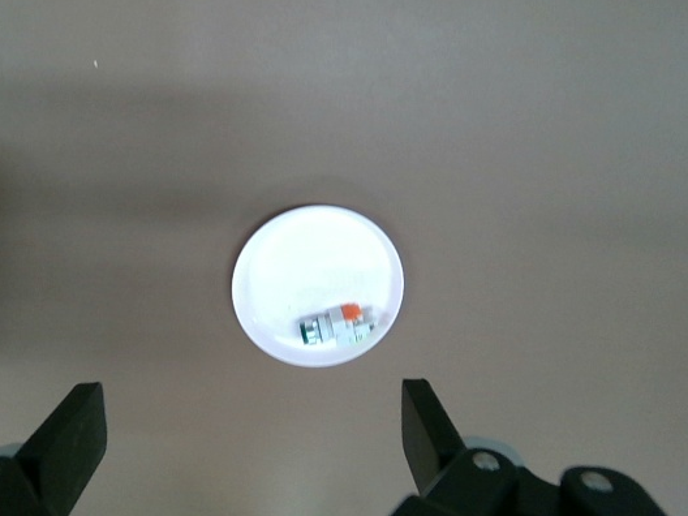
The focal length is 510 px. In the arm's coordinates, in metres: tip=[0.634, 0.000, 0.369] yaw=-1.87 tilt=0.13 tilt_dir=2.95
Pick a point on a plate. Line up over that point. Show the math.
Plate: at (317, 259)
Going straight down, the gripper lands at: (267, 177)
Error right in the picture ≈ 0.052 m
Error up in the picture ≈ -0.091 m
Picture right, in the arm's axes = (cos(yaw), sin(yaw)) = (cos(-1.87), sin(-1.87)) = (-0.295, -0.956)
Picture up, in the arm's axes = (-sin(yaw), cos(yaw)) = (0.956, -0.295)
Move = error right · picture right + error up · picture up = 0.052 · (-0.295, -0.956) + (-0.091) · (0.956, -0.295) = (-0.102, -0.023) m
New position = tip + move = (0.634, 0.000) + (-0.102, -0.023) = (0.532, -0.023) m
Distance to move = √((-0.102)² + (-0.023)²) = 0.105 m
Lined up before the move (within 0.02 m)? 0.105 ≥ 0.02, so no
